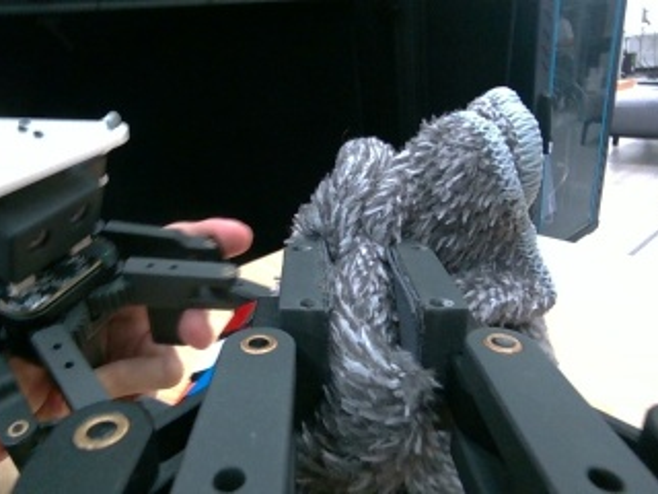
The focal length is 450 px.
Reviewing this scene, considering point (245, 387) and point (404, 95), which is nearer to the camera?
point (245, 387)

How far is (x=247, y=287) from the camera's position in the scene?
0.623ft

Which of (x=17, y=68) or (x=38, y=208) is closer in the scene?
(x=38, y=208)

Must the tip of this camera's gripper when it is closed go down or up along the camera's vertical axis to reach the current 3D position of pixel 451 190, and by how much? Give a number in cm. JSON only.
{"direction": "up", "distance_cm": 2.2}

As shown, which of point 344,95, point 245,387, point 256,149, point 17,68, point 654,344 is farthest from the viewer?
point 344,95

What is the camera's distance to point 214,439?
0.174 ft

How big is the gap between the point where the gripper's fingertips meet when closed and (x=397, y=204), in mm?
23

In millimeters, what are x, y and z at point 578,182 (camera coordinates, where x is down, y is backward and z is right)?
(-252, -1756, 972)

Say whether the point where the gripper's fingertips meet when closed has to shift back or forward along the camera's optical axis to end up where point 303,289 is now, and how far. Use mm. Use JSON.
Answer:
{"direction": "back", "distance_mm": 30}

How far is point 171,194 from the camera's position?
1.13 metres

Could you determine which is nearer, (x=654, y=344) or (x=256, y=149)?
(x=654, y=344)

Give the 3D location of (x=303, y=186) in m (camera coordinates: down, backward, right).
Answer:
(-0.188, -1.389, -0.080)

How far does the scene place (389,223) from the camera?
0.334 feet

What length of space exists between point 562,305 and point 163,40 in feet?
3.33

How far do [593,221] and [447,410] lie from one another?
2134 mm

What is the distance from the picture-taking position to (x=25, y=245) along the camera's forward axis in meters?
0.15

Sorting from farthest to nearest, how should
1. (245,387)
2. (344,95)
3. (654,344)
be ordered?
1. (344,95)
2. (654,344)
3. (245,387)

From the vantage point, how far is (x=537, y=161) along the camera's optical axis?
0.392ft

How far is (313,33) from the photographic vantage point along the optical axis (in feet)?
4.21

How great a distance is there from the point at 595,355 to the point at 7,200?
1.277 feet

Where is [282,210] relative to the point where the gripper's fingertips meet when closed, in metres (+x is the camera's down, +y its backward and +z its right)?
(-0.118, -1.248, -0.147)

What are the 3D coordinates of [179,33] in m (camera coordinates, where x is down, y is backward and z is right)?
(-0.509, -1.053, -0.356)

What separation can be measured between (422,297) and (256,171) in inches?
48.63

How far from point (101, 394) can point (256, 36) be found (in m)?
1.21

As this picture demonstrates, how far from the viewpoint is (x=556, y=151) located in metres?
1.61

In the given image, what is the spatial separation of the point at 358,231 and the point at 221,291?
0.10 meters

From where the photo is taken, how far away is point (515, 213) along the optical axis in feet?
0.36
